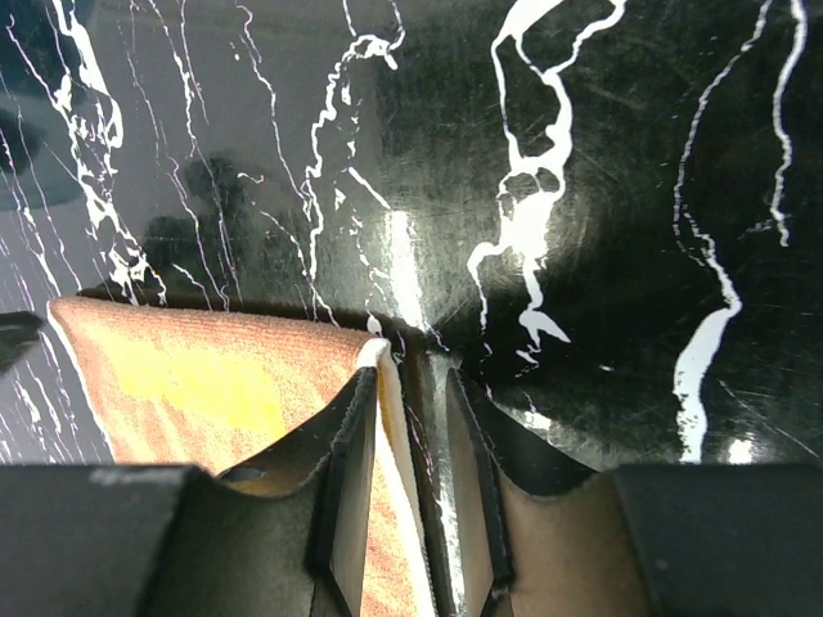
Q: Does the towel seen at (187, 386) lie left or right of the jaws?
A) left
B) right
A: A
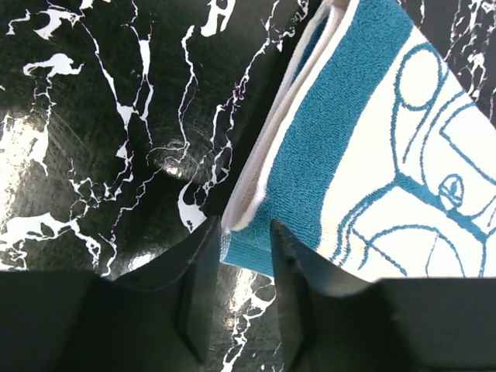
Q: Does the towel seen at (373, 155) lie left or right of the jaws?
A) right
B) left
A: A
